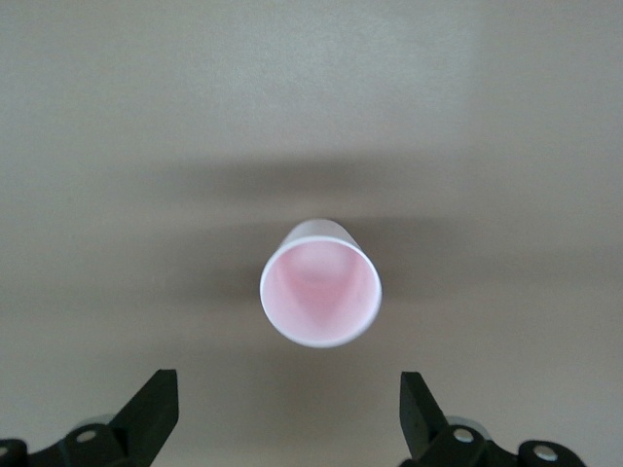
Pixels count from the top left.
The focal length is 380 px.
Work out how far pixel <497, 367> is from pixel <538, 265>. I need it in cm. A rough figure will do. ~10 centimetres
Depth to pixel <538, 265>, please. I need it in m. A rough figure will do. ~0.32 metres
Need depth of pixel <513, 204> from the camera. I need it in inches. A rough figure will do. ~12 inches
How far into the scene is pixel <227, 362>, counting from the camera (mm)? ~345 millimetres
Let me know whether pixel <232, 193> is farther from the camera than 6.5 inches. yes
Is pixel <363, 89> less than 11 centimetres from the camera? no
